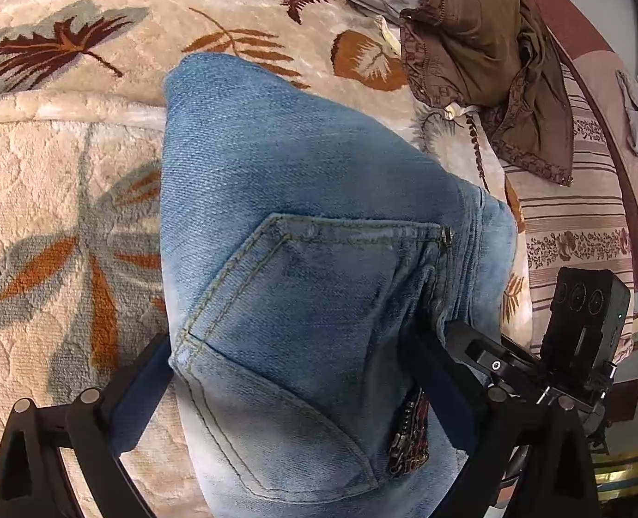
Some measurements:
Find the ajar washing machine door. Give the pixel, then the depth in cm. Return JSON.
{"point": null, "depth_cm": null}
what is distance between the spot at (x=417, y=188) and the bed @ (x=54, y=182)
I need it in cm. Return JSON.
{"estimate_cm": 16.7}
